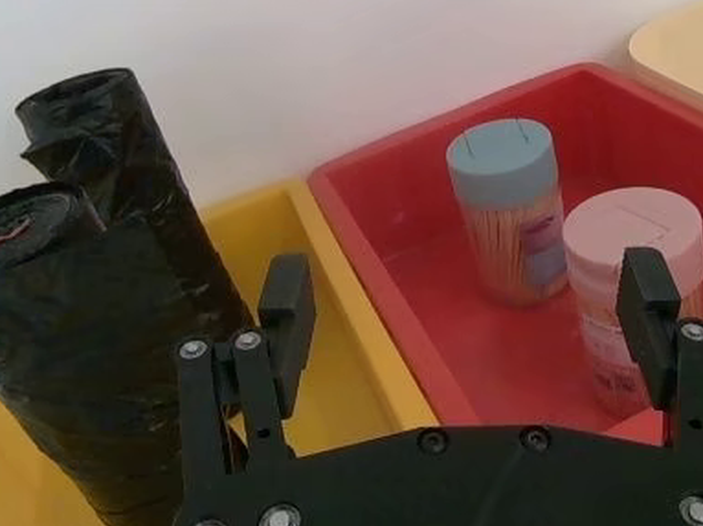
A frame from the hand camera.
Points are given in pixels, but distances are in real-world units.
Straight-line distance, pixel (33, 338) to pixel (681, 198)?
22.0 centimeters
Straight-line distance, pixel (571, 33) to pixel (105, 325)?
32.5 centimeters
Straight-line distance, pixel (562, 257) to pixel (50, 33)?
25.8 centimeters
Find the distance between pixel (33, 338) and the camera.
19.5 centimeters
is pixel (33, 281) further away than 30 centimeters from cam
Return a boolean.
False
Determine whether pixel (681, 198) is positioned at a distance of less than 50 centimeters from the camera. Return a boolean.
True
